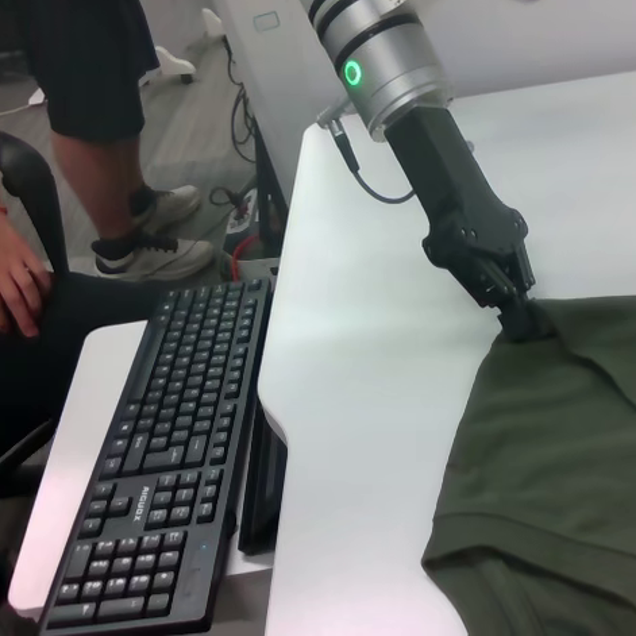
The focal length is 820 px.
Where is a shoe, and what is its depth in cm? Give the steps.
Location: (158, 258)
Opposite edges: (96, 257), (212, 257)
Span in the image = 212 - 96 = 116 px
Real span: about 28.3 cm
Distance = focal length * real span / span in the image = 820 * 28.3 / 116 = 200.1 cm
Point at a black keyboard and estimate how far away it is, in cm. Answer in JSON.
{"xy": [139, 571], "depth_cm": 60.5}
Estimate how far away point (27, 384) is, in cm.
106.2
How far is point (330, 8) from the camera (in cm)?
43.7
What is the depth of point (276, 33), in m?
1.57
